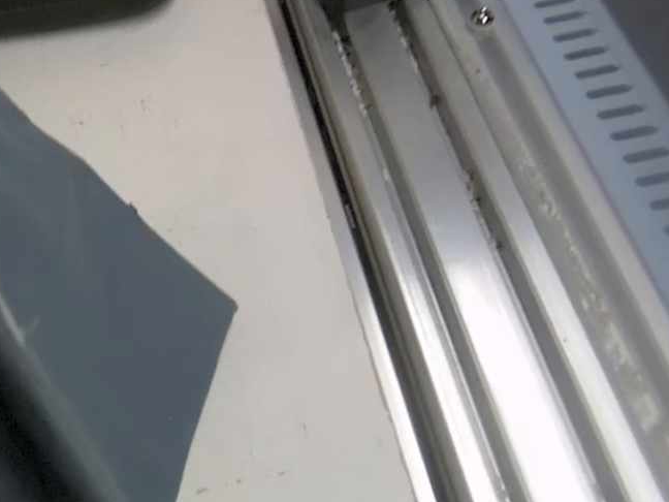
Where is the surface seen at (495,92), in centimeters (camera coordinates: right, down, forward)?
(6.6, -6.7, 34.9)

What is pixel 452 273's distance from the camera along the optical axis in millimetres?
306

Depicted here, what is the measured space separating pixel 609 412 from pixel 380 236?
99 millimetres

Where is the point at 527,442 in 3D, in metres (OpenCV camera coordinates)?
(0.063, 0.064, 0.278)

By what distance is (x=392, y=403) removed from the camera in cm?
27.9

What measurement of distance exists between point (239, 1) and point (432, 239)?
6.35 inches

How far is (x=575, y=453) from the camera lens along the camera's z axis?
277 mm

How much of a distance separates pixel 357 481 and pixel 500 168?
0.142m

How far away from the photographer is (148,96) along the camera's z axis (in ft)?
1.115

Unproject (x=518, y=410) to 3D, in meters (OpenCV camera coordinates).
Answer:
(0.061, 0.054, 0.283)

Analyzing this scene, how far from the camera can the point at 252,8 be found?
372mm

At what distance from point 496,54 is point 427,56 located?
29 mm

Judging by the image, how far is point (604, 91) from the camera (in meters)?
0.352

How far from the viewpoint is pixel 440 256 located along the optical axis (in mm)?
310

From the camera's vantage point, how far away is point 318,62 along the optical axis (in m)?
0.357

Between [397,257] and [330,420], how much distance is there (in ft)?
0.233

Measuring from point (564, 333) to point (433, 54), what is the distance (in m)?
0.138

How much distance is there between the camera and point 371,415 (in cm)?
27.6
